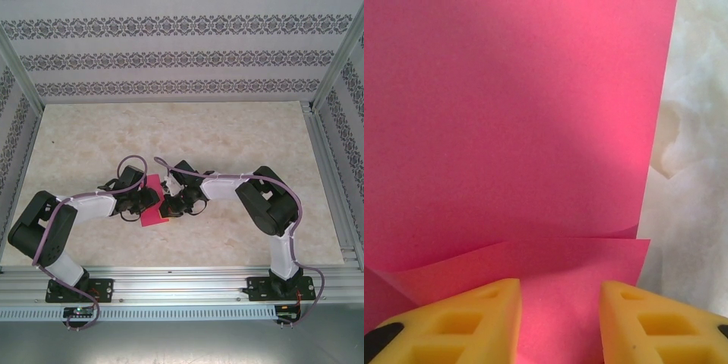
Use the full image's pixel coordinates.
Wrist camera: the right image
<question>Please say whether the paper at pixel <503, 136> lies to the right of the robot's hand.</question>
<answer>Nope</answer>
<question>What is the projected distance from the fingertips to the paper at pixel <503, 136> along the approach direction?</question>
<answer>Roughly 0.4 in ahead of the tips.</answer>
